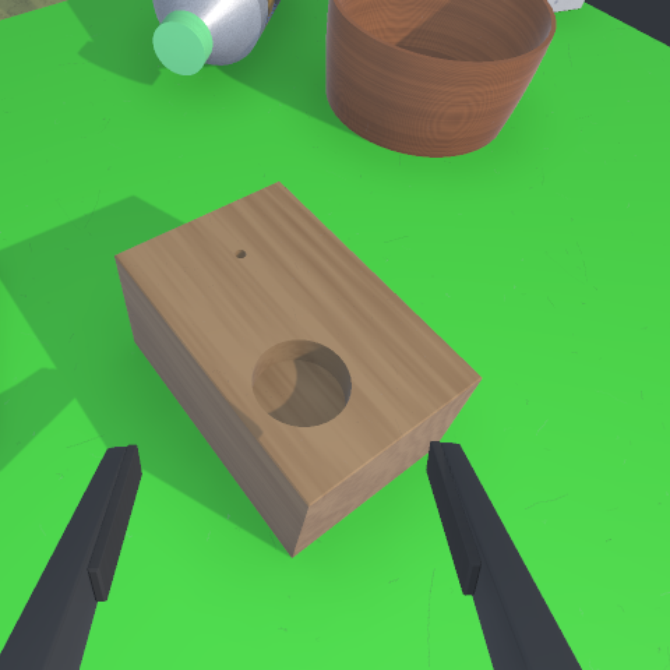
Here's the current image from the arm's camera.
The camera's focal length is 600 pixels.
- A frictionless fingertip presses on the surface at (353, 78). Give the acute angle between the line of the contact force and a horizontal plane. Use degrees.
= 5
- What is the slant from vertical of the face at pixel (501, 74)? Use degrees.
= 2
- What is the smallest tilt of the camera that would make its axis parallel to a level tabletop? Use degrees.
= 54
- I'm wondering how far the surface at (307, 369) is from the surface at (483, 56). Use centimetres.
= 29.2
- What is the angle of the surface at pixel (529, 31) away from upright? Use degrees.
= 3
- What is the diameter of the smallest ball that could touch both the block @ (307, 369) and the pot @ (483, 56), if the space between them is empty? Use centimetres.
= 11.1
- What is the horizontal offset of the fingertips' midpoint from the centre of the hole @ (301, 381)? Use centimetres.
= 4.1
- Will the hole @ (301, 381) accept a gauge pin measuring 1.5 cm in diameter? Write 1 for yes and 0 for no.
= 1
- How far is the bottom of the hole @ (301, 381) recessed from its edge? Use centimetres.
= 1.3
